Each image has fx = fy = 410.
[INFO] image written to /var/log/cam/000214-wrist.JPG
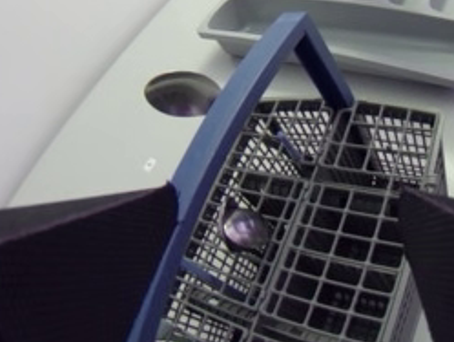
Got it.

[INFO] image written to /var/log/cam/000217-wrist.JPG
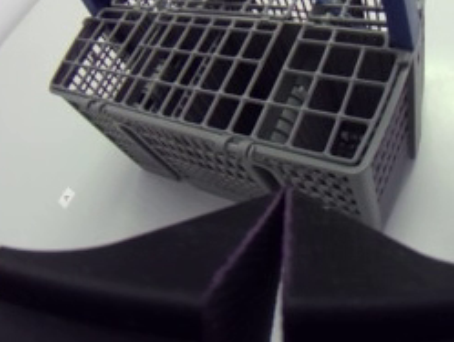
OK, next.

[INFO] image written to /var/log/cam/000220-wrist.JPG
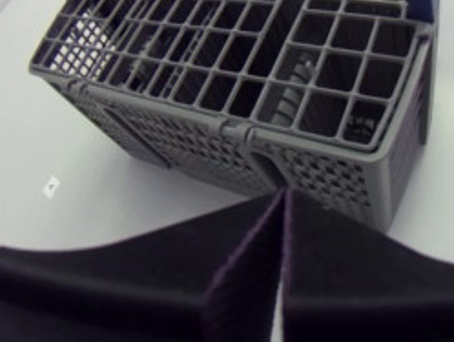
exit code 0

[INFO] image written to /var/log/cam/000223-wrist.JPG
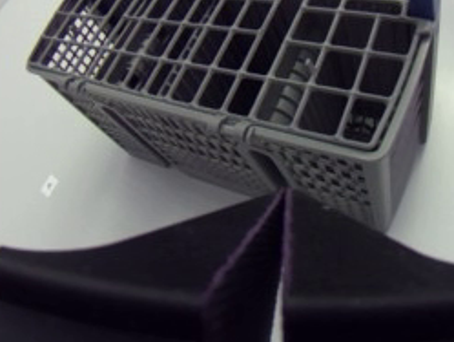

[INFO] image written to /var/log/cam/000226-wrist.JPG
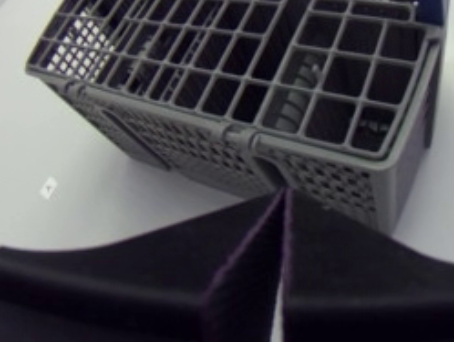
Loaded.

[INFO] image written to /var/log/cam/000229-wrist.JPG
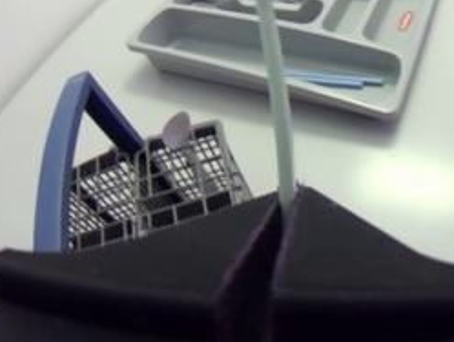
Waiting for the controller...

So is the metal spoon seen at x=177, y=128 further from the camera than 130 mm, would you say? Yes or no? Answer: yes
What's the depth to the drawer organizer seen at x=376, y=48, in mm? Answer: 415 mm
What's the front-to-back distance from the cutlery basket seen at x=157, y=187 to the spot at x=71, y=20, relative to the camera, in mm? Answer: 410 mm
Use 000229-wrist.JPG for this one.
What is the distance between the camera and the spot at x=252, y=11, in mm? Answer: 553 mm
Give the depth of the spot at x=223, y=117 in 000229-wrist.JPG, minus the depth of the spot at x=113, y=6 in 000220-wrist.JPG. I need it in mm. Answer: 246 mm
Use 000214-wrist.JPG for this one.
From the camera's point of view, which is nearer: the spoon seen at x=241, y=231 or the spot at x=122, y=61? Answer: the spoon seen at x=241, y=231
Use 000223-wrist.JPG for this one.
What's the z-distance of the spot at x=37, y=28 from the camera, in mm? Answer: 482 mm
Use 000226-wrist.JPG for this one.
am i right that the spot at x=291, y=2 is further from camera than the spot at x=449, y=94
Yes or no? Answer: no
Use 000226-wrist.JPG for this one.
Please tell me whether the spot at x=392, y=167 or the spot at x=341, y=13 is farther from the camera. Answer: the spot at x=341, y=13
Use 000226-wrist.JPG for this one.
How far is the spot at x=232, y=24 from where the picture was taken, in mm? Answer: 185 mm
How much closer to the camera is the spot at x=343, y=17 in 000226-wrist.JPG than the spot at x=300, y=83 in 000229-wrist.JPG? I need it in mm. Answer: 257 mm
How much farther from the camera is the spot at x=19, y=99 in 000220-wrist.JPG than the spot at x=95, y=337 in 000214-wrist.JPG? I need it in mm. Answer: 360 mm
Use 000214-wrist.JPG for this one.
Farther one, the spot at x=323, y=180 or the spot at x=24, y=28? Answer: the spot at x=24, y=28
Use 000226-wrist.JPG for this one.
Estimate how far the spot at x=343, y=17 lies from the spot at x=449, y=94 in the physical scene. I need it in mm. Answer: 138 mm
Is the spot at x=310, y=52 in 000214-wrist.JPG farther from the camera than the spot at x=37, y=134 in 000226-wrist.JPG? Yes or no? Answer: no
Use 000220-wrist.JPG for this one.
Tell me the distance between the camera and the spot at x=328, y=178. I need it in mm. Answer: 177 mm
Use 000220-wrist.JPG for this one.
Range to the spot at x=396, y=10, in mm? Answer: 153 mm
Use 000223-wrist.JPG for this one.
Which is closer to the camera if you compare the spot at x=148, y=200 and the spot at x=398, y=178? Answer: the spot at x=398, y=178
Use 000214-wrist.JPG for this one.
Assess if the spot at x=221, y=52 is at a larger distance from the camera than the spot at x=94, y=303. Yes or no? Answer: yes
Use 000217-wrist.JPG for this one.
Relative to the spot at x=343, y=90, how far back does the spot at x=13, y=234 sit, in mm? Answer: 213 mm
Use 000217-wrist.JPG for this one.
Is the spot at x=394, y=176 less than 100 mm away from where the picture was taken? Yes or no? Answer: no
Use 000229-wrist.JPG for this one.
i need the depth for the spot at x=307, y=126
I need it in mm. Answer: 435 mm
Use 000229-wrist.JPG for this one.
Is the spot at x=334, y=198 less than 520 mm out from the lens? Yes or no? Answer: yes
